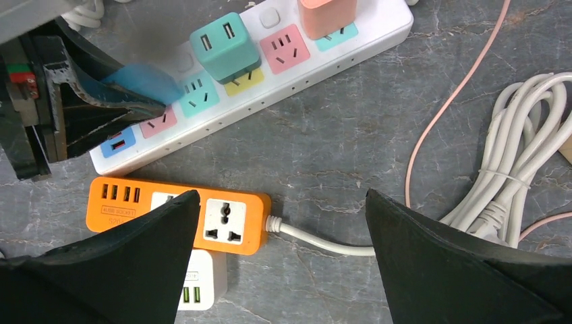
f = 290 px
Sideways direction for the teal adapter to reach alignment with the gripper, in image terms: right.
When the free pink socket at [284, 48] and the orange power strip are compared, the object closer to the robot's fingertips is the orange power strip.
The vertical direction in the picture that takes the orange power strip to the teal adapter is up.
